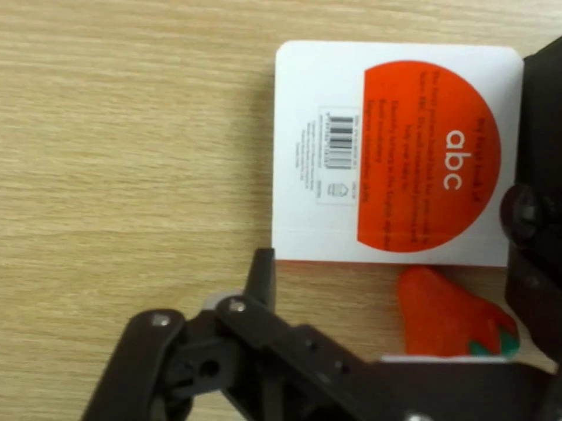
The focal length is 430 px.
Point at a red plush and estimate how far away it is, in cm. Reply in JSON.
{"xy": [444, 318], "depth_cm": 16.1}
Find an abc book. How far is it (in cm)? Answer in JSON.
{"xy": [400, 151], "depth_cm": 17.6}
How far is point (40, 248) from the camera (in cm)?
19.2
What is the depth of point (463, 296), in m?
0.169
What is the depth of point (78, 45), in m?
0.191
